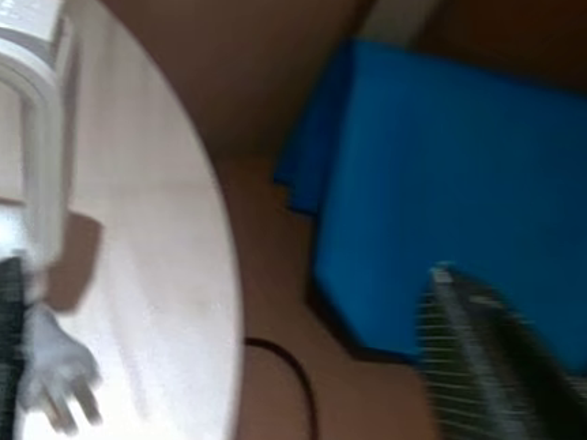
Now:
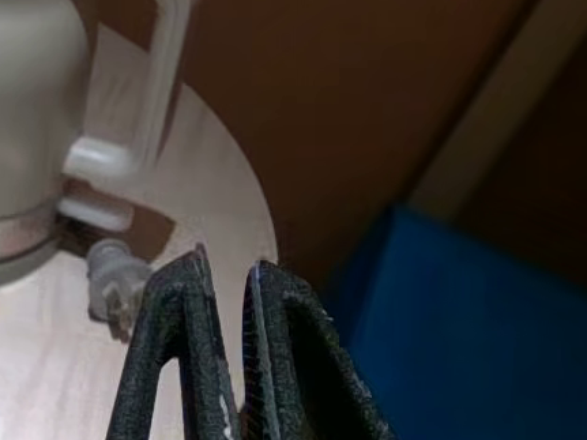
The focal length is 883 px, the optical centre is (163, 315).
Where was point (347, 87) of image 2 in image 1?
out of view
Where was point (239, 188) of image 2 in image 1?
[175, 149]
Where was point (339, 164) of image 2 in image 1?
out of view
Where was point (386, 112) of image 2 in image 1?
out of view
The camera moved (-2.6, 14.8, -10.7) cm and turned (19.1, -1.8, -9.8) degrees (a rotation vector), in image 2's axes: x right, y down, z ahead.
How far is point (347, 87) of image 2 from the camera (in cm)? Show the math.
Same point in image 1: out of view, so can't triangulate
Estimated depth ~ 83.0 cm
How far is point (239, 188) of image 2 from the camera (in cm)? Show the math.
Same point in image 1: (175, 149)
Lens distortion: small
Without the rotation = (175, 149) rotated by (-19.1, 1.8, 9.8) degrees = (205, 452)
Disparity in y = 452 - 188 = 264 px
Pixels from centre = 452 - 315 = 137 px
Depth = (focal length * move down - pixels from centre * move ahead) / disparity = (883 * 14.8 - 137 * (-10.7)) / 264 = (13068.4 - (-1465.9)) / 264 = 14534.3 / 264 = 55.1 cm
